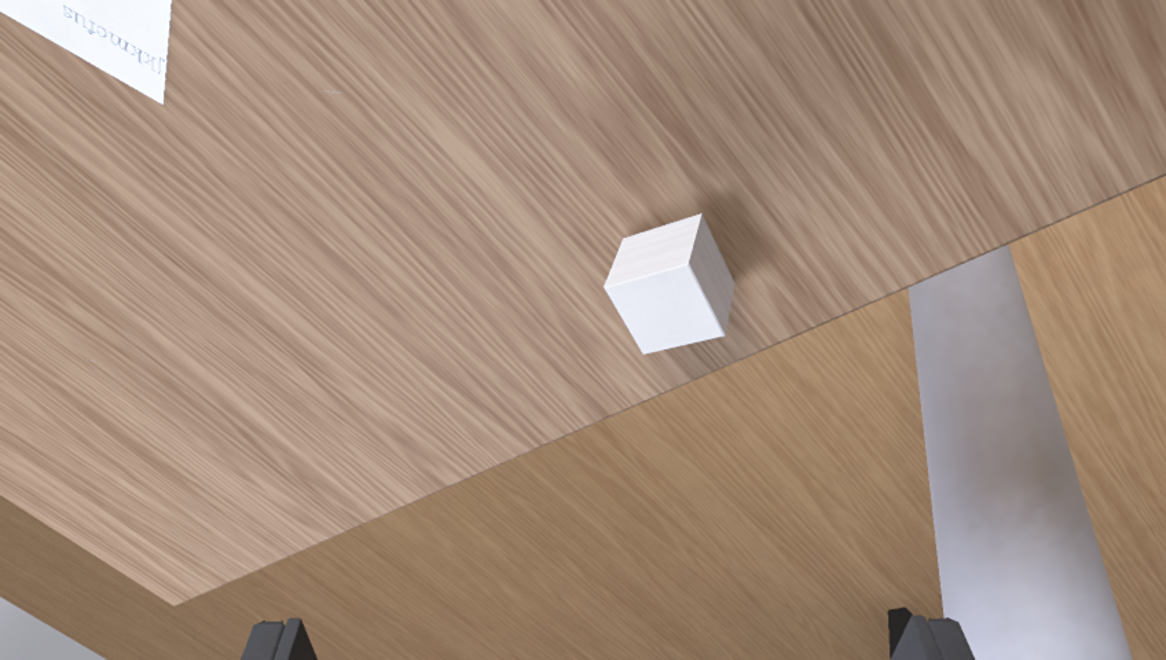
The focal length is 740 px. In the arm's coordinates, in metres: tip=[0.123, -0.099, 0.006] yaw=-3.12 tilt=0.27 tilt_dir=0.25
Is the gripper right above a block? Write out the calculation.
Block: at (671, 285)
Where the gripper would land: (681, 343)
Error right in the picture ~ -0.004 m
Error up in the picture ~ 0.016 m
Picture right, in the arm's axes = (cos(yaw), sin(yaw)) = (cos(-3.12), sin(-3.12)) = (-1.000, -0.022)
Picture up, in the arm's axes = (-sin(yaw), cos(yaw)) = (0.022, -1.000)
Move = error right * picture right + error up * picture up = -0.004 * (-1.000, -0.022) + 0.016 * (0.022, -1.000) = (0.004, -0.016) m
New position = tip + move = (0.123, -0.099) + (0.004, -0.016) = (0.127, -0.115) m
Length of the move = sqrt(0.004**2 + (-0.016)**2) = 0.016 m
Lined up (within 0.02 m)? 0.016 < 0.02, so yes
